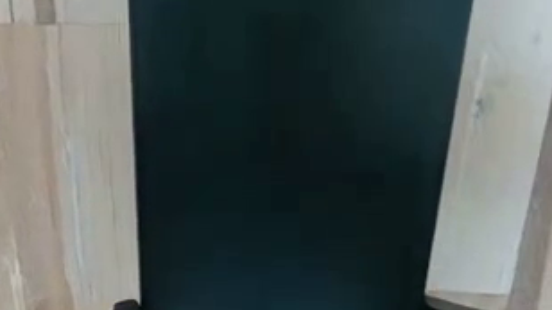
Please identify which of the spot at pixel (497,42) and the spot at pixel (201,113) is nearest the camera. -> The spot at pixel (201,113)
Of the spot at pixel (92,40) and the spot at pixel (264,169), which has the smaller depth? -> The spot at pixel (264,169)
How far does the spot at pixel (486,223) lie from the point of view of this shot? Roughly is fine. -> Approximately 15 cm
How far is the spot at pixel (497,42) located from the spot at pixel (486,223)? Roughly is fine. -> Approximately 4 cm
